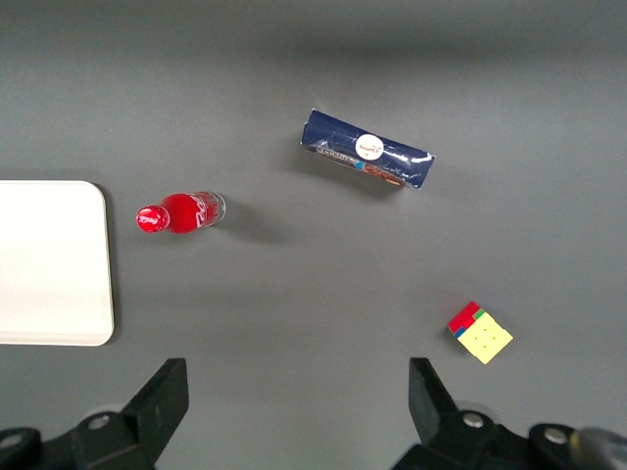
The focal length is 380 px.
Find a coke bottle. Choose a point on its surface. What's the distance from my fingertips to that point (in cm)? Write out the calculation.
Where the fingertips would meet: pixel (294, 365), depth ~ 15.5 cm
Coke bottle: pixel (183, 212), depth ~ 45.3 cm
Forward = object depth - fingertip depth = 45.3 - 15.5 = 29.8 cm
Right of the fingertips ~ -15.2 cm
Down from the fingertips ~ -8.0 cm
Total distance = sqrt(forward**2 + right**2 + down**2) = sqrt(29.8**2 + (-15.2)**2 + (-8.0)**2) = 34.4 cm
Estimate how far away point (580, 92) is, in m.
0.542
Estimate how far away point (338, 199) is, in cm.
57.3
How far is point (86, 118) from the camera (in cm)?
57.1
